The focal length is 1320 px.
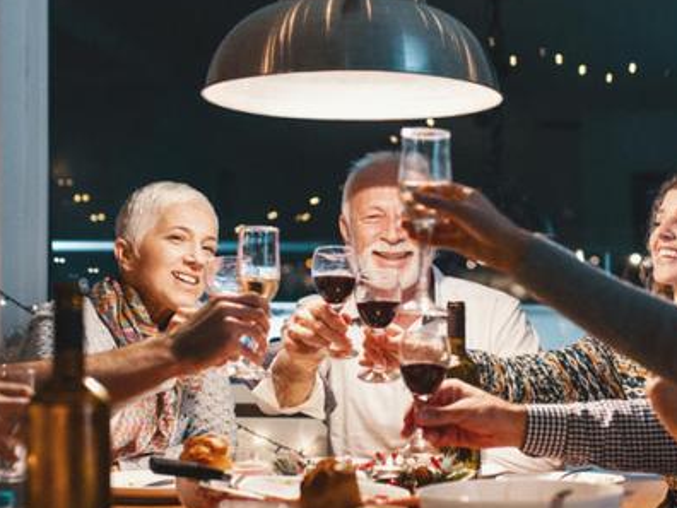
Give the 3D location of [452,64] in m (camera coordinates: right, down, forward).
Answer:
(0.19, -0.32, 2.24)

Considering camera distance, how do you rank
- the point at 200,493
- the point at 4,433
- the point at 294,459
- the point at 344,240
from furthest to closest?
the point at 344,240 → the point at 294,459 → the point at 200,493 → the point at 4,433

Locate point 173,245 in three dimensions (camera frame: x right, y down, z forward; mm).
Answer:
(-458, -23, 3654)

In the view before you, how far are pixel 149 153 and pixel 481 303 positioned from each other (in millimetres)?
1217

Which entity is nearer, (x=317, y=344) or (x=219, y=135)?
(x=317, y=344)

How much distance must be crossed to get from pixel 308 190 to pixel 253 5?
2.07ft

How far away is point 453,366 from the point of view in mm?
2517

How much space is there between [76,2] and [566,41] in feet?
5.26

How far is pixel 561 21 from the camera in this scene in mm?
4291

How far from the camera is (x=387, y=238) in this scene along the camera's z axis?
355cm

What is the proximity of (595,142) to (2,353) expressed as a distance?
197cm

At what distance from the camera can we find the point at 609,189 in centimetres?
426

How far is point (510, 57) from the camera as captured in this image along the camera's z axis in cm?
430

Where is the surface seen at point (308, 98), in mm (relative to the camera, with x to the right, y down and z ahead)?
(-61, -319, 2712)

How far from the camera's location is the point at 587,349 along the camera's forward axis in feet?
10.5

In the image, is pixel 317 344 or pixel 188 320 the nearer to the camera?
pixel 188 320

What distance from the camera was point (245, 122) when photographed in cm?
437

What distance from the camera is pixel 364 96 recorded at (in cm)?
272

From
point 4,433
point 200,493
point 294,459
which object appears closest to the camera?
point 4,433

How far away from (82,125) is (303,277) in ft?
2.87

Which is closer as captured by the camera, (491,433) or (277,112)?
(491,433)

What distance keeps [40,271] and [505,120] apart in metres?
1.56

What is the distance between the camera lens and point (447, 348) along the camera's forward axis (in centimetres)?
198
